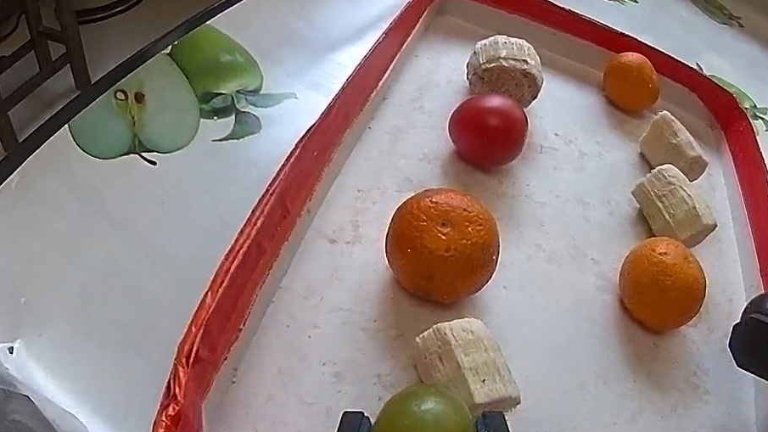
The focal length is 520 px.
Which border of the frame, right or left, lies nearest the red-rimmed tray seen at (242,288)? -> Left.
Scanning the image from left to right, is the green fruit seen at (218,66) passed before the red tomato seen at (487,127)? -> Yes.
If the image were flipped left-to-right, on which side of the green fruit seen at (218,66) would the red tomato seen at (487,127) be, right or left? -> Left.
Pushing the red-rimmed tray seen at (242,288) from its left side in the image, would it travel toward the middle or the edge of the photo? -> The middle.
